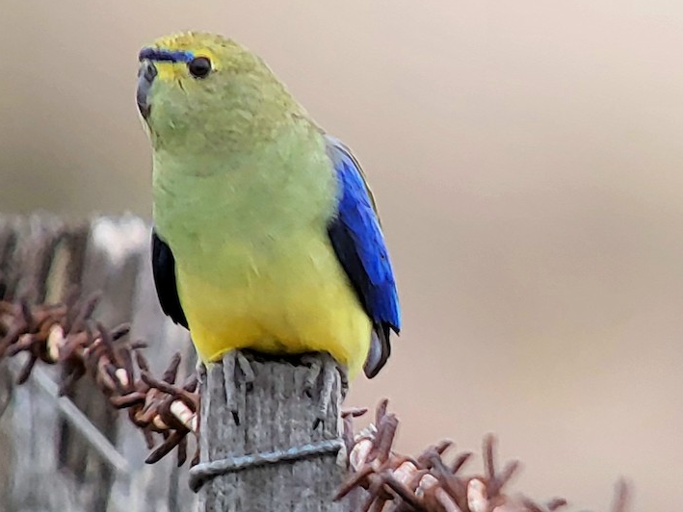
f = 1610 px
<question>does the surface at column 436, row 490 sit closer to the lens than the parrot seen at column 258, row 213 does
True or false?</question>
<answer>true</answer>
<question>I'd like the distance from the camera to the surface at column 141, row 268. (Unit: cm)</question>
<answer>About 59.5 centimeters.</answer>
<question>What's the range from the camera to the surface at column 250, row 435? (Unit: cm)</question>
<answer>Depth: 46.1 centimeters.</answer>
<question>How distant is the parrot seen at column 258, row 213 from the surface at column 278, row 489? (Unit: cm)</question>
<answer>It's about 12.5 centimeters.</answer>
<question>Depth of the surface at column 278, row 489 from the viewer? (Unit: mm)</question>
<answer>Its depth is about 457 millimeters.</answer>
